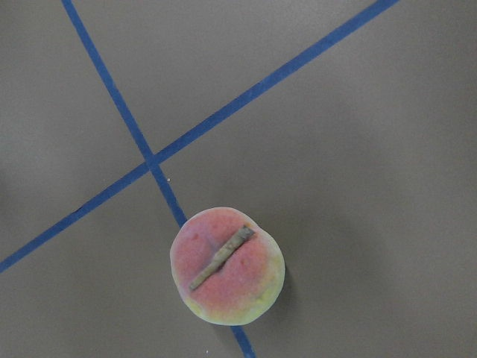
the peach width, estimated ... 81 mm
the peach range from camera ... 220 mm
